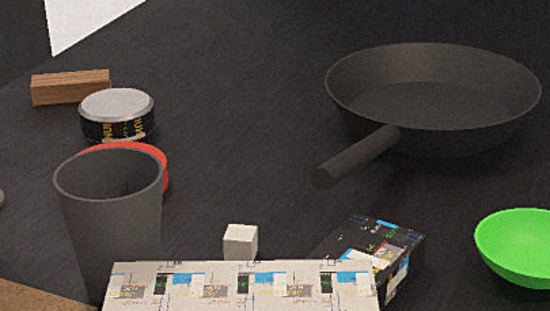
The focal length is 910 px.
I need to know: is the can located at (117, 116) nearer the camera than the bowl located at (539, 247) is? Yes or no?
Answer: No
I need to know: is the surface at (458, 185) nearer the camera than the cup located at (113, 219) is? Yes or no?
Answer: No
I need to know: is the surface at (300, 241) nearer the camera than the surface at (398, 61) is? Yes or no?
Answer: Yes
